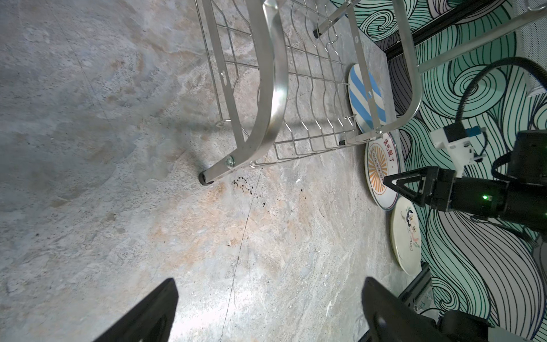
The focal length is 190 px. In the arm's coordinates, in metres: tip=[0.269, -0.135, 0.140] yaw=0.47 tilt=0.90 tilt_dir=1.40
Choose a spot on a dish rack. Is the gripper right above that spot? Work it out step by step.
Dish rack: pixel (282, 62)
Spot straight below the gripper: (189, 252)
Offset right in the picture ≈ -0.002 m
Offset up in the picture ≈ 0.106 m
Picture right, in the arm's axes = (cos(yaw), sin(yaw)) = (cos(0.47), sin(0.47)) = (0.892, 0.453)
Picture up, in the arm's axes = (-sin(yaw), cos(yaw)) = (-0.453, 0.892)
Move = offset right × picture right + offset up × picture up = -0.002 × (0.892, 0.453) + 0.106 × (-0.453, 0.892) = (-0.050, 0.094) m
Goal = tip + move = (0.269, -0.135) + (-0.050, 0.094) = (0.219, -0.041) m
Length of the move = √((-0.050)² + 0.094²) = 0.106 m
Lined up (within 0.02 m)? 0.106 ≥ 0.02, so no
